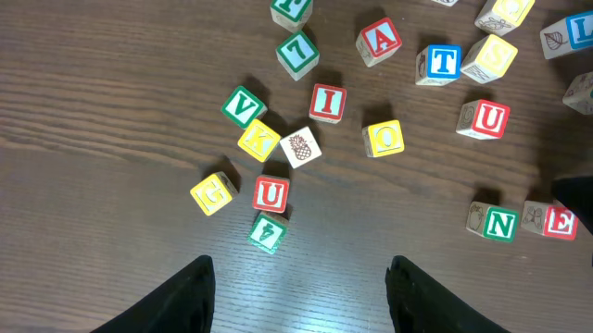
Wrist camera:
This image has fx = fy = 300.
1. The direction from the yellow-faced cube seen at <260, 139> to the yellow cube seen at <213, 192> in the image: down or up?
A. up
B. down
B
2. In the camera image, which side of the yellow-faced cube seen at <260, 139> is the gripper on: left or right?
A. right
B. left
A
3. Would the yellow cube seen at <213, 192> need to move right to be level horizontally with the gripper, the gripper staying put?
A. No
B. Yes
B
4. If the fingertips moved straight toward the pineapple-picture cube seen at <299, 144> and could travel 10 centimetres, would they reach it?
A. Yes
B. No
B
